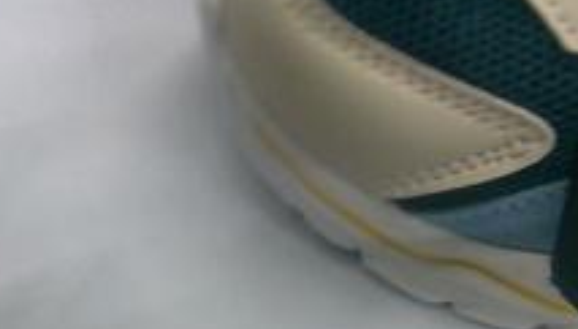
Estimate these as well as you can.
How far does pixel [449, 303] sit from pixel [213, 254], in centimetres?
4.9 centimetres.
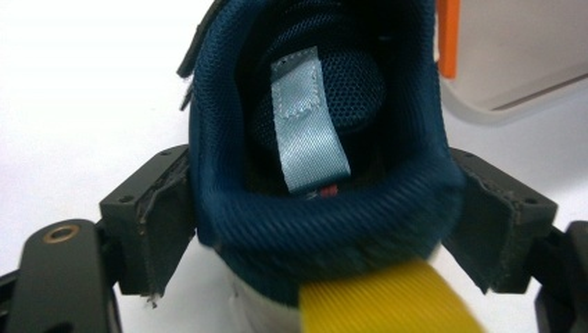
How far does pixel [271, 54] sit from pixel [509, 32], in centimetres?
17.8 centimetres.
